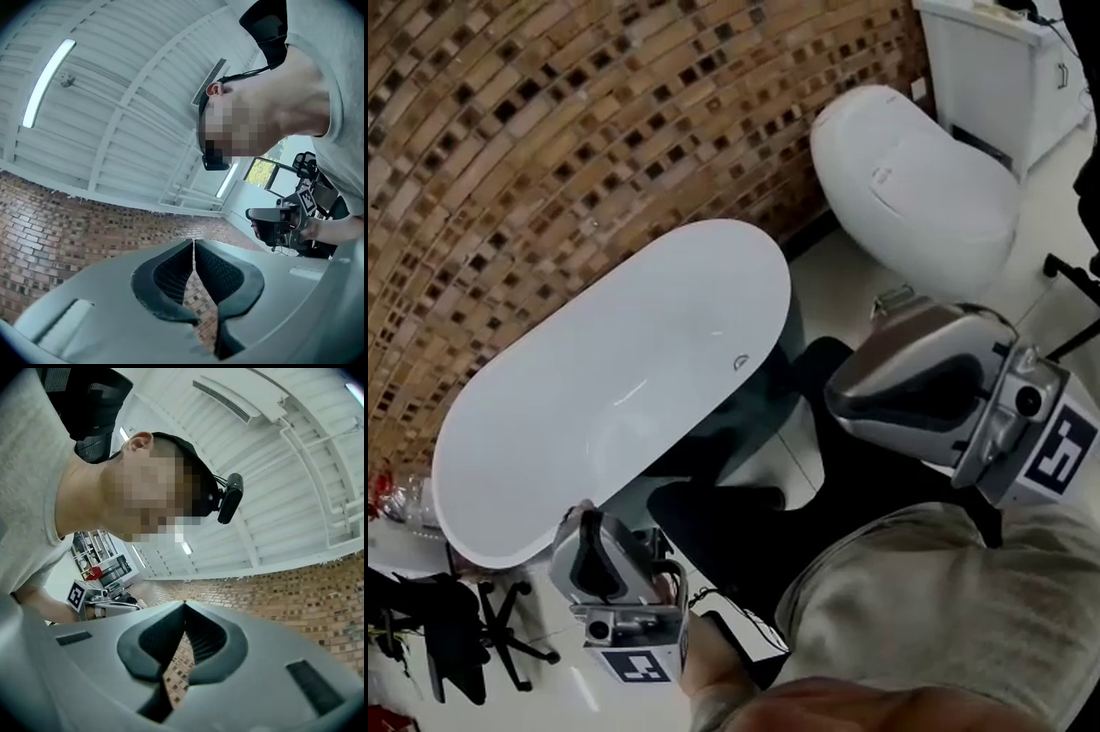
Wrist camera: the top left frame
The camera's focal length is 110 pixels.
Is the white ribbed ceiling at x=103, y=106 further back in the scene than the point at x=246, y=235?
nope
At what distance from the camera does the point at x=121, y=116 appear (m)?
about 1.341 meters
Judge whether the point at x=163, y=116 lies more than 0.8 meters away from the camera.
yep
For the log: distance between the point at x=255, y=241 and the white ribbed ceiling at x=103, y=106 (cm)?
about 412.5 centimeters
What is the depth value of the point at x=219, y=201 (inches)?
about 118.3 inches
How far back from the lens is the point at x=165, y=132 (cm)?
about 173.3 centimeters
